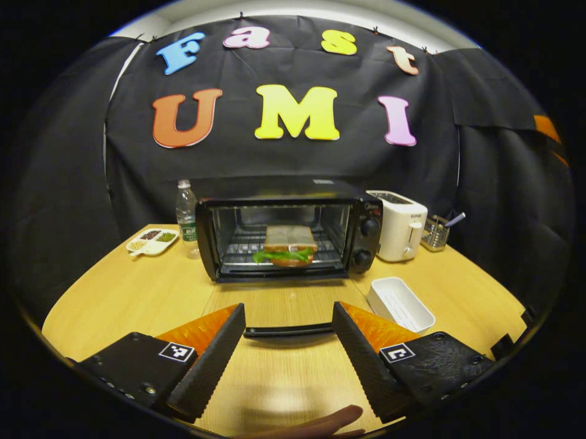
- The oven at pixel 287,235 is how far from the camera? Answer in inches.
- 15.7 in
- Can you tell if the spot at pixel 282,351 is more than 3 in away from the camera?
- yes
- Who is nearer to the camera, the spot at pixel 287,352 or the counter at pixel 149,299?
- the spot at pixel 287,352
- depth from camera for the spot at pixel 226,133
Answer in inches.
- 26.2 in
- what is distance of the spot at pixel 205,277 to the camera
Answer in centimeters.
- 38.4 cm
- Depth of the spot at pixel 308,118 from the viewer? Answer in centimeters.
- 68.4 cm
